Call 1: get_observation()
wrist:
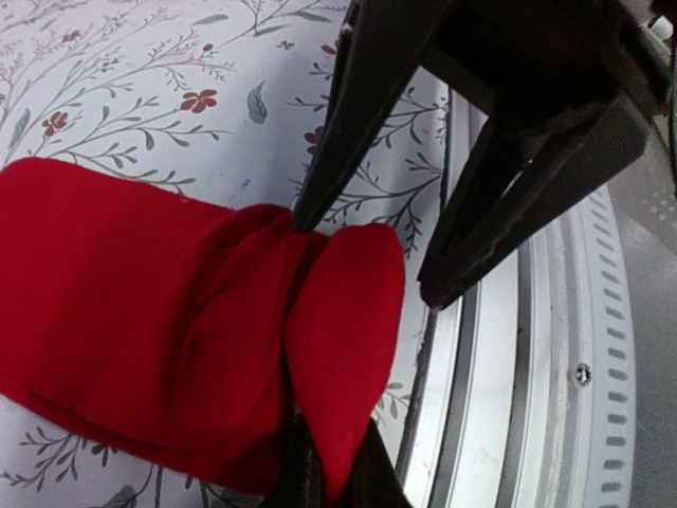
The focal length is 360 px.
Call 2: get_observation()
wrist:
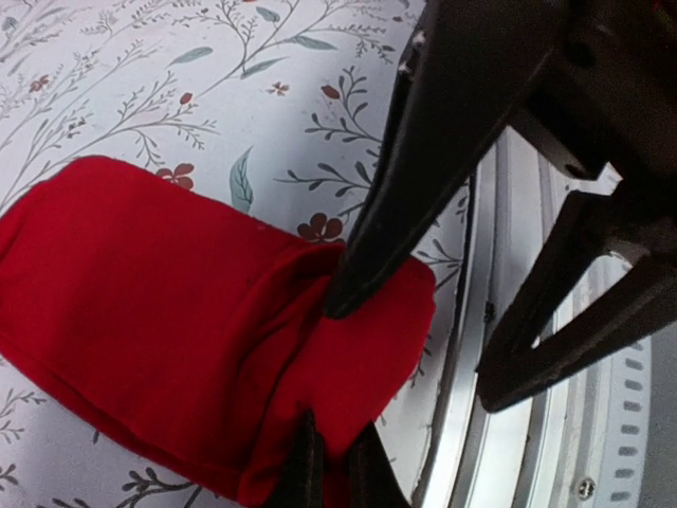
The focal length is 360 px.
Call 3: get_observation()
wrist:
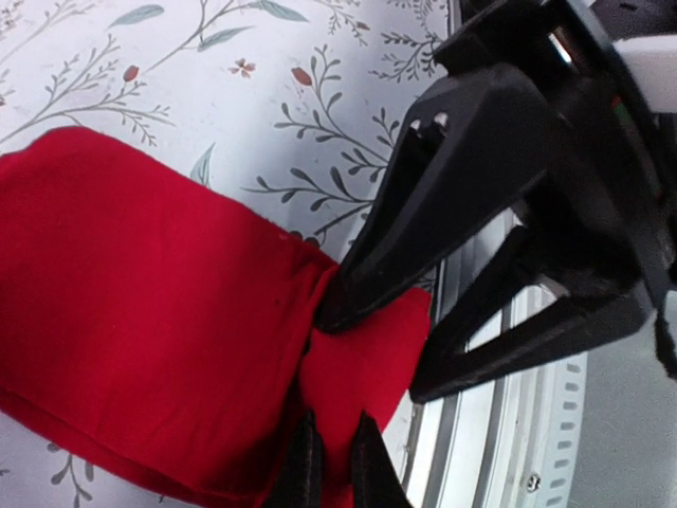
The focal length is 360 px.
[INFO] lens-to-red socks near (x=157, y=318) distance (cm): 9.0
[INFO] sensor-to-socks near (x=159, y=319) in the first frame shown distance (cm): 9.7
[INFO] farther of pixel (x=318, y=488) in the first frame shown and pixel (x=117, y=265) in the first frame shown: pixel (x=117, y=265) in the first frame shown
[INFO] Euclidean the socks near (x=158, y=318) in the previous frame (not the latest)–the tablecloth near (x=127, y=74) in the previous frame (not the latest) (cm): 13.4
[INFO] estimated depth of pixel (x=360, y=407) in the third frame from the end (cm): 8.2
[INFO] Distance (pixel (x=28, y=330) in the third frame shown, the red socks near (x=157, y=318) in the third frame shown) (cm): 3.9
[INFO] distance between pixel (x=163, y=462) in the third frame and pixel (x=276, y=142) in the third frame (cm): 11.1
